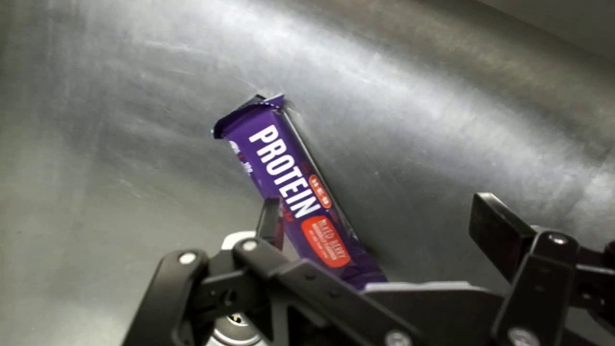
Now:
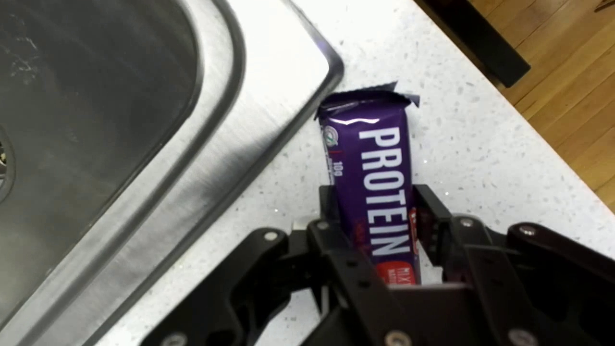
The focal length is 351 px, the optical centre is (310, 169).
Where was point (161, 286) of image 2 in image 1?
out of view
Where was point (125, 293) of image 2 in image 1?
out of view
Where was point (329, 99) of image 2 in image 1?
moved
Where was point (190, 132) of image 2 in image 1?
out of view
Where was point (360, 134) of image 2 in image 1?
moved
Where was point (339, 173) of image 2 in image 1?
moved
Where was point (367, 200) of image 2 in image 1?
moved
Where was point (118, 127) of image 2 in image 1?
[433, 252]
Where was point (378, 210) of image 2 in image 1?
moved
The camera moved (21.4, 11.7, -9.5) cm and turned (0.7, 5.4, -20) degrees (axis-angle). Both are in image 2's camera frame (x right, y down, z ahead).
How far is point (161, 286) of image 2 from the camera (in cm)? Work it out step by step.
Match in image 1: out of view, so can't triangulate
Estimated depth ≈ 21.2 cm
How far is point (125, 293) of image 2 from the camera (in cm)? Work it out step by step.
Match in image 1: out of view, so can't triangulate
Estimated depth ≈ 21.2 cm
